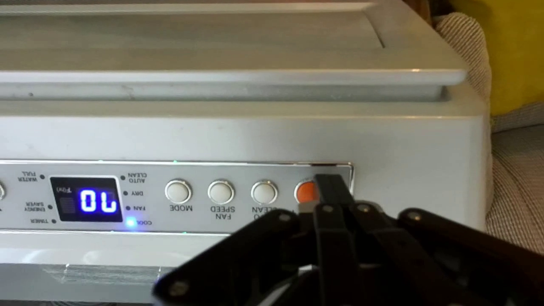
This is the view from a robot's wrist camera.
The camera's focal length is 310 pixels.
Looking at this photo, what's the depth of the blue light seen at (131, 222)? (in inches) 7.7 inches
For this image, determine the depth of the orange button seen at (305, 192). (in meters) 0.183 meters
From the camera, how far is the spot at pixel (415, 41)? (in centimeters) 19.9 centimeters
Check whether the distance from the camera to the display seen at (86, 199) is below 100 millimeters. no
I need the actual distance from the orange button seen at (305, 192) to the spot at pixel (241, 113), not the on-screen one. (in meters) 0.059 meters
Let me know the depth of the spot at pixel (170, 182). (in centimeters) 18.3 centimeters
